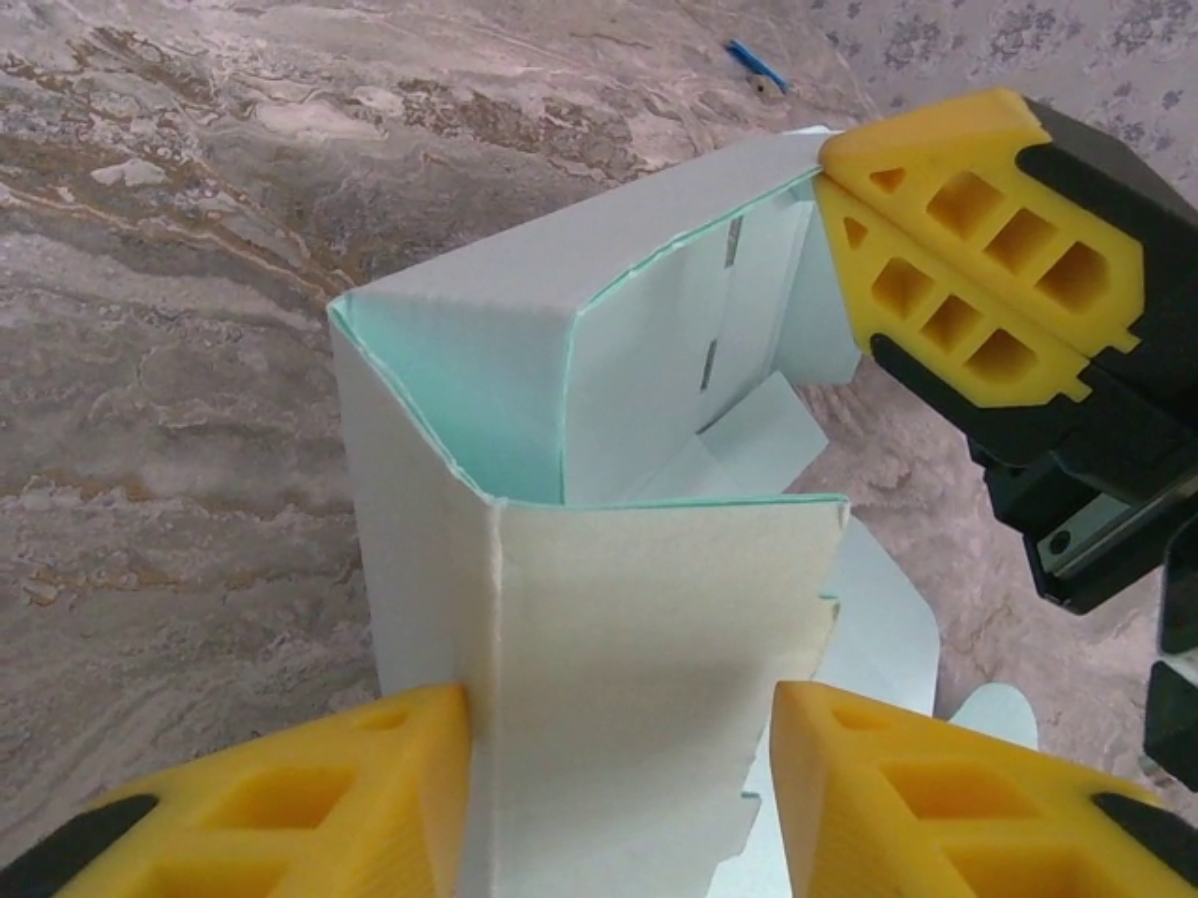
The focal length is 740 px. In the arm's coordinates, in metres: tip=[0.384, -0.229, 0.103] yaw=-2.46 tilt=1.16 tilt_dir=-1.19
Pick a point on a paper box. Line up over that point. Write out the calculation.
Paper box: at (584, 565)
Going straight down, the gripper lands at: (618, 726)
Gap right in the picture ≈ -0.015 m
Gap up in the picture ≈ 0.011 m
Picture right, in the arm's axes = (cos(yaw), sin(yaw)) = (cos(-2.46), sin(-2.46)) = (-0.777, -0.630)
Picture up, in the arm's axes = (-sin(yaw), cos(yaw)) = (0.630, -0.777)
Move = gap right · picture right + gap up · picture up = -0.015 · (-0.777, -0.630) + 0.011 · (0.630, -0.777) = (0.019, 0.001) m
New position = tip + move = (0.384, -0.229) + (0.019, 0.001) = (0.403, -0.228) m
Length of the move = √(0.019² + 0.001²) = 0.019 m
Lined up before moving (within 0.02 m)? 0.019 < 0.02, so yes
